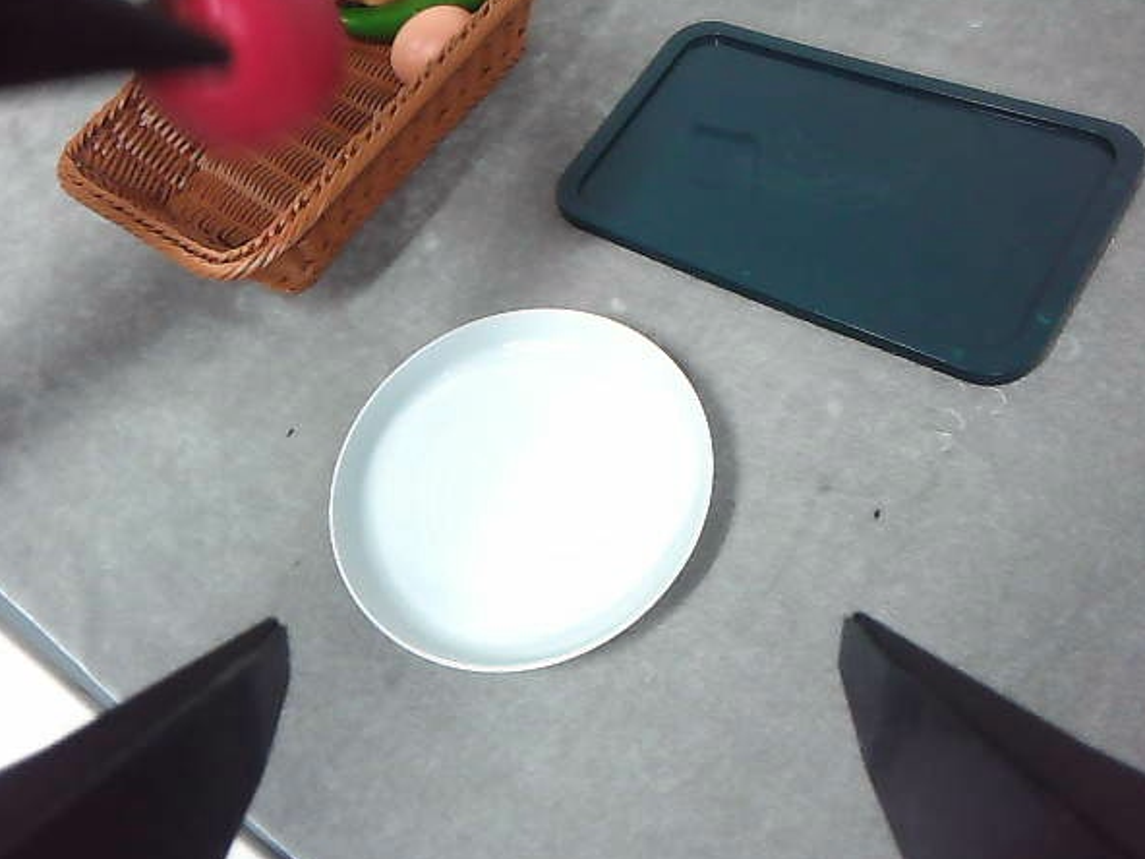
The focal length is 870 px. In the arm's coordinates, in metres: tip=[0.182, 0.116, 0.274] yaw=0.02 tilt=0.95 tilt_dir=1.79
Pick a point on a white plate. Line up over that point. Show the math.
White plate: pixel (521, 490)
Spot straight below the gripper: (736, 855)
Gap right in the image ≈ -0.086 m
Gap up in the image ≈ 0.158 m
Image right, in the arm's axes = (cos(yaw), sin(yaw)) = (cos(0.02), sin(0.02)) = (1.000, 0.020)
Image up, in the arm's axes = (-sin(yaw), cos(yaw)) = (-0.020, 1.000)
Move = gap right * image right + gap up * image up = -0.086 * (1.000, 0.020) + 0.158 * (-0.020, 1.000) = (-0.089, 0.156) m
New position = tip + move = (0.182, 0.116) + (-0.089, 0.156) = (0.093, 0.272) m
Distance to move = sqrt((-0.089)^2 + 0.156^2) = 0.180 m
Lined up already (within 0.02 m)? 0.180 >= 0.02, so no
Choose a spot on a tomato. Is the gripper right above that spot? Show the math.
Tomato: pixel (275, 20)
Spot straight below the gripper: (736, 855)
Gap right in the image ≈ -0.106 m
Gap up in the image ≈ 0.221 m
Image right, in the arm's axes = (cos(yaw), sin(yaw)) = (cos(0.02), sin(0.02)) = (1.000, 0.020)
Image up, in the arm's axes = (-sin(yaw), cos(yaw)) = (-0.020, 1.000)
Move = gap right * image right + gap up * image up = -0.106 * (1.000, 0.020) + 0.221 * (-0.020, 1.000) = (-0.110, 0.219) m
New position = tip + move = (0.182, 0.116) + (-0.110, 0.219) = (0.072, 0.335) m
Distance to move = sqrt((-0.110)^2 + 0.219^2) = 0.245 m
Lined up (within 0.02 m)? 0.245 >= 0.02, so no
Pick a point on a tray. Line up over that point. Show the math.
Tray: pixel (925, 215)
Spot straight below the gripper: (736, 855)
Gap right in the image ≈ 0.121 m
Gap up in the image ≈ 0.284 m
Image right, in the arm's axes = (cos(yaw), sin(yaw)) = (cos(0.02), sin(0.02)) = (1.000, 0.020)
Image up, in the arm's axes = (-sin(yaw), cos(yaw)) = (-0.020, 1.000)
Move = gap right * image right + gap up * image up = 0.121 * (1.000, 0.020) + 0.284 * (-0.020, 1.000) = (0.115, 0.286) m
New position = tip + move = (0.182, 0.116) + (0.115, 0.286) = (0.297, 0.402) m
Distance to move = sqrt(0.115^2 + 0.286^2) = 0.308 m
Lined up already (within 0.02 m)? 0.308 >= 0.02, so no
